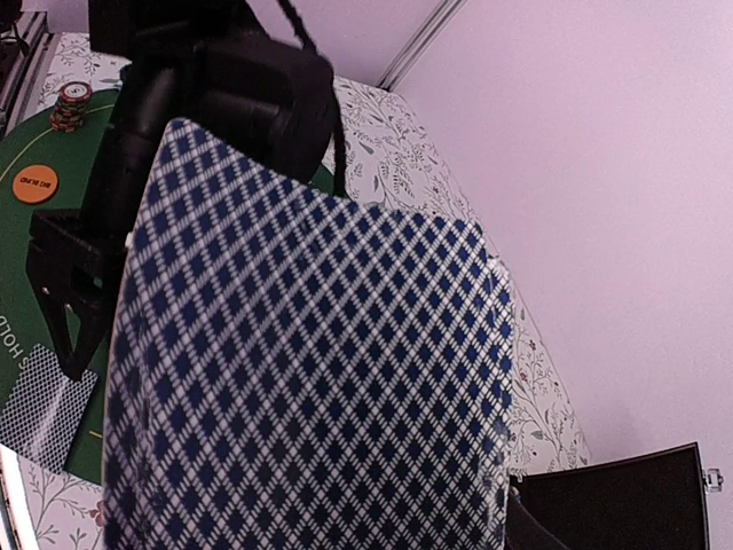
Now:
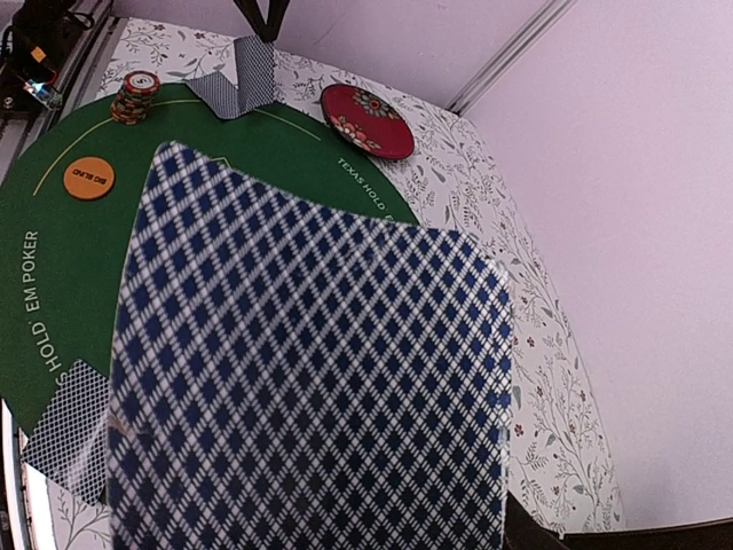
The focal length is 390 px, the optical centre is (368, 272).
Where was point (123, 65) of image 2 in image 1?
[59, 79]
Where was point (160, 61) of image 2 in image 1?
[93, 70]
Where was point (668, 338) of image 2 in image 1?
[610, 280]
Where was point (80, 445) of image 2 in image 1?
[42, 419]
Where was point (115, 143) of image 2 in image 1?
[56, 150]
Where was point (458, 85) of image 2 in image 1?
[385, 62]
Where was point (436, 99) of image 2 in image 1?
[363, 77]
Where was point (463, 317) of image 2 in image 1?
moved
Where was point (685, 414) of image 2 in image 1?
[637, 352]
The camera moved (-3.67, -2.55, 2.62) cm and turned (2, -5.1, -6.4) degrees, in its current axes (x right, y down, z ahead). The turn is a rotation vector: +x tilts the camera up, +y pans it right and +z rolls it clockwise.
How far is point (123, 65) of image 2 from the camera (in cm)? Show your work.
Match in image 1: (59, 79)
Lens distortion: too large to triangulate
Depth by eye ≈ 36.1 cm
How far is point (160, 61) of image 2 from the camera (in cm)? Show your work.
Match in image 1: (93, 70)
Lens distortion: too large to triangulate
Depth by eye ≈ 39.7 cm
